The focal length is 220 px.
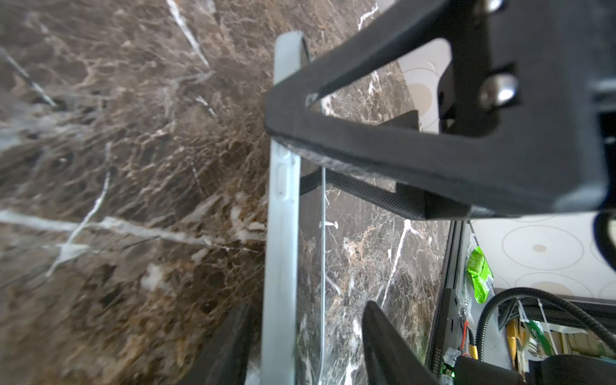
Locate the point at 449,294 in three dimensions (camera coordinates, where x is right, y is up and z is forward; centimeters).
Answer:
(18.9, -12.4, 28.1)

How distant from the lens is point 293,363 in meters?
0.065

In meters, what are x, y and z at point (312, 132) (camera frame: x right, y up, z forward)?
(0.002, 0.017, 0.067)

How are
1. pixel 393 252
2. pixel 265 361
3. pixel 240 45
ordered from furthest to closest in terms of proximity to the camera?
pixel 393 252 > pixel 240 45 > pixel 265 361

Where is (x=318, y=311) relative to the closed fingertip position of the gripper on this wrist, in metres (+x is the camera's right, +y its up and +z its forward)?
(0.009, -0.021, 0.046)

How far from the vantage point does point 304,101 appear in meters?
0.069

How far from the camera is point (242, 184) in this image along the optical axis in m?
0.118

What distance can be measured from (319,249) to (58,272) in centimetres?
12.0

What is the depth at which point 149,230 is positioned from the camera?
0.287 feet

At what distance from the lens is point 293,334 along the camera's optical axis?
66 mm

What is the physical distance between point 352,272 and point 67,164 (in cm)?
16.7

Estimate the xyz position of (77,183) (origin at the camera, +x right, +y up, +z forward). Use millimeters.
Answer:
(-80, 3, 76)

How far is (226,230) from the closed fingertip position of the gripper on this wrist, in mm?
53

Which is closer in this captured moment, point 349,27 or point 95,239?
point 95,239

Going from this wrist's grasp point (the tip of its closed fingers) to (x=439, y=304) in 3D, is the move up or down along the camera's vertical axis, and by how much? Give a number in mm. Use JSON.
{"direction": "down", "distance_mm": 82}

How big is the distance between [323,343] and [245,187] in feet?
0.344

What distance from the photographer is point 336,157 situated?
0.066 meters

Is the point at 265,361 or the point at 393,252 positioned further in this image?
the point at 393,252

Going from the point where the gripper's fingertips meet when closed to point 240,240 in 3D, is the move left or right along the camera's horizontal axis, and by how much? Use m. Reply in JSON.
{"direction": "left", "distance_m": 0.033}

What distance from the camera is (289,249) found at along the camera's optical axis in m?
0.070

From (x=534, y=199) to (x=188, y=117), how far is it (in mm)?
125

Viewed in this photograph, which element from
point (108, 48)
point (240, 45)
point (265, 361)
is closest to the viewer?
point (265, 361)

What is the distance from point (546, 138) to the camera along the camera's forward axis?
0.141ft

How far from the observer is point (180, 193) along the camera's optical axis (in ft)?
0.319

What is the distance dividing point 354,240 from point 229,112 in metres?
0.127

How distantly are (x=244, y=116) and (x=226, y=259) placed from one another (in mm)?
75

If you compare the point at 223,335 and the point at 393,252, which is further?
the point at 393,252
